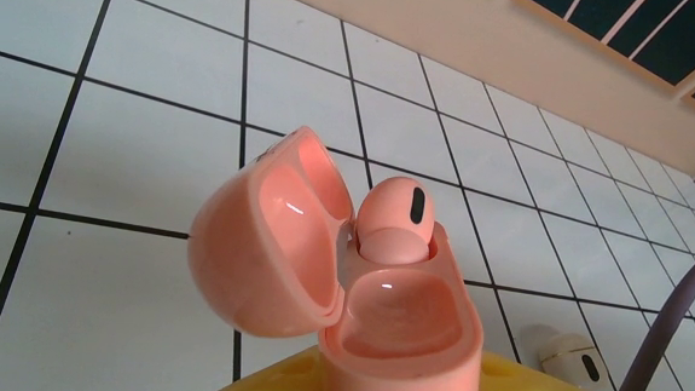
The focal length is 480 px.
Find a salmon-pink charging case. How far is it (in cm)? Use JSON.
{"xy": [393, 325], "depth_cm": 6.8}
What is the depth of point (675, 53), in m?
0.615
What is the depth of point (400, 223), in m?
0.084
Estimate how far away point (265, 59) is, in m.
0.390
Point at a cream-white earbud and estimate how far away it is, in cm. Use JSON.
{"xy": [574, 357], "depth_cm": 33.6}
